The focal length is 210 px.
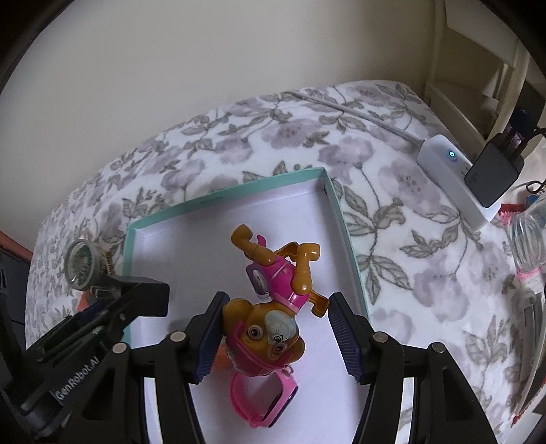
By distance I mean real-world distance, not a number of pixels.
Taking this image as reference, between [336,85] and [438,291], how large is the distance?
1.145 feet

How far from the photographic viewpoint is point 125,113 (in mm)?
278

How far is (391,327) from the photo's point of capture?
14.5cm

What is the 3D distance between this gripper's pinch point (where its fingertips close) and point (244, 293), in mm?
60

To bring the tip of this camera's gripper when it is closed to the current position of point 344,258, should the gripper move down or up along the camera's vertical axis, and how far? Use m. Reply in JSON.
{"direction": "up", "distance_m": 0.022}

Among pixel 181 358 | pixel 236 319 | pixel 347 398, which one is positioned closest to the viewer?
pixel 181 358

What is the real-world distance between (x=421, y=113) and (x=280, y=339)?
362mm

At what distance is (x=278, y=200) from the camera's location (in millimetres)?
208

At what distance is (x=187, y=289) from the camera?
19.3 cm

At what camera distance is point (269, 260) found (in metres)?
0.11

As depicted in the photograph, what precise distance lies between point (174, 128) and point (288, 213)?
0.30 metres

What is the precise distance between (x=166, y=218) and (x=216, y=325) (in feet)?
0.56

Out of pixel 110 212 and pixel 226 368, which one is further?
pixel 110 212

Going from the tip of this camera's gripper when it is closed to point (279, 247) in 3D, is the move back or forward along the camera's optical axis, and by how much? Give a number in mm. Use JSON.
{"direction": "forward", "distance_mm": 60}

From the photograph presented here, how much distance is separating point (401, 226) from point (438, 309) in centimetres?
8.7

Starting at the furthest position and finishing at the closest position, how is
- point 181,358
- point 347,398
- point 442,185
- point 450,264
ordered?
point 442,185 → point 450,264 → point 347,398 → point 181,358

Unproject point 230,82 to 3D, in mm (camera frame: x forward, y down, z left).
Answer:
(282, -275, 81)

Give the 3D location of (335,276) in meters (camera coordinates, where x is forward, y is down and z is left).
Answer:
(0.170, 0.030, -0.049)

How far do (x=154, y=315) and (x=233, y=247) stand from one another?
0.318ft

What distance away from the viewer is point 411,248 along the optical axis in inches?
6.53

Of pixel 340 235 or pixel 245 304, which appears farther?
pixel 340 235

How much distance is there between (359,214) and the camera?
0.19m

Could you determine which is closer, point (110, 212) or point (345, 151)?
point (345, 151)

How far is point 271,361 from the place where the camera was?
3.39 inches

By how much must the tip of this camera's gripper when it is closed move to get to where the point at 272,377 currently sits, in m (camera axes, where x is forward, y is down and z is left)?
(0.017, 0.076, 0.005)

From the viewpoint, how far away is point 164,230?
0.23 meters

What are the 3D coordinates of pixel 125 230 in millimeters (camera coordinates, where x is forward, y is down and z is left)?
(250, -16, 223)
